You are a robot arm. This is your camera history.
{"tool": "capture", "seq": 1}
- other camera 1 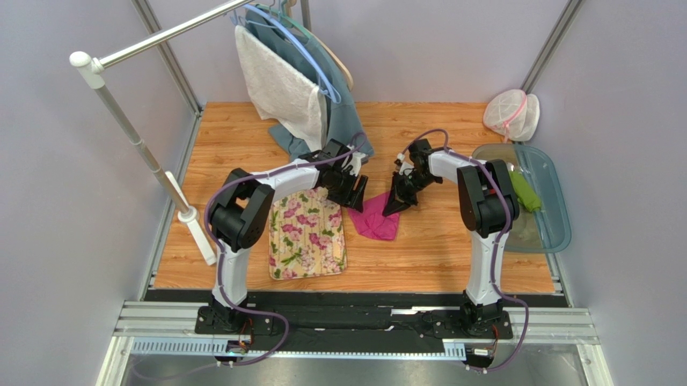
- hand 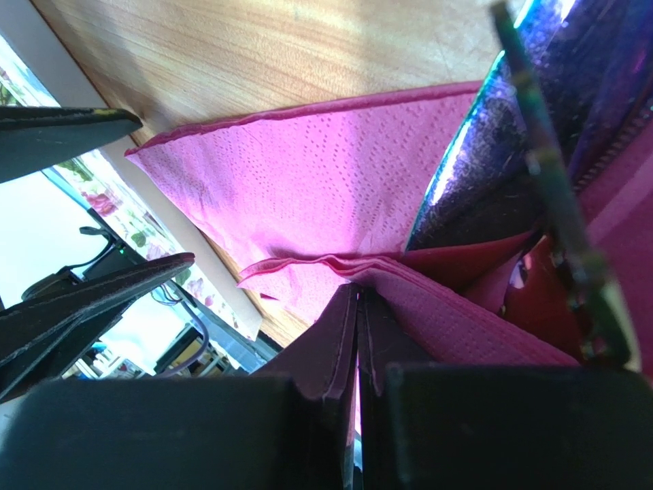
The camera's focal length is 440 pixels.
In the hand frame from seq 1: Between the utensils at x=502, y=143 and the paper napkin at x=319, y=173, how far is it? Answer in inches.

About 2.1 inches

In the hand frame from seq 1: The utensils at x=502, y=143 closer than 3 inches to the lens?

Yes

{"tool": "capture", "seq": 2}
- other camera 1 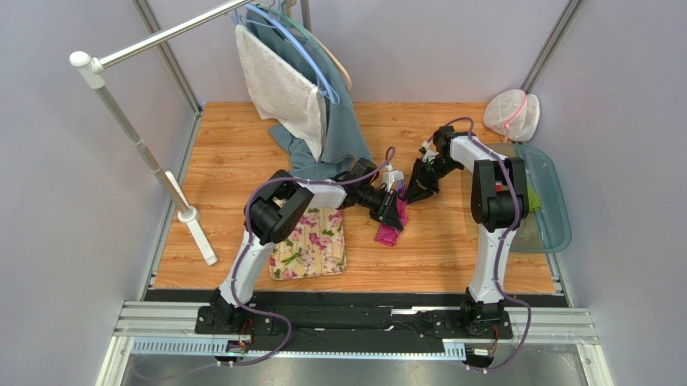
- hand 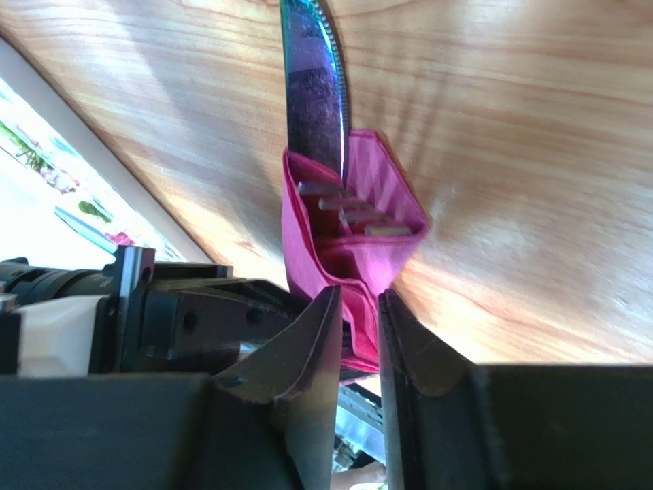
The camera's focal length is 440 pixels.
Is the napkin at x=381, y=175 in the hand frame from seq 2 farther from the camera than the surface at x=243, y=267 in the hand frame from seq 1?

No

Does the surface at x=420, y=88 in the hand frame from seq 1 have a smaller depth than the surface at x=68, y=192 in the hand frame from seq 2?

Yes

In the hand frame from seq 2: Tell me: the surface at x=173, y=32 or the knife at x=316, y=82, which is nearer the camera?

The knife at x=316, y=82

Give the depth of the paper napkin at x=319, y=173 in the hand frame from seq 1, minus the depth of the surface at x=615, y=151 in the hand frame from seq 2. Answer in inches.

1.3 inches

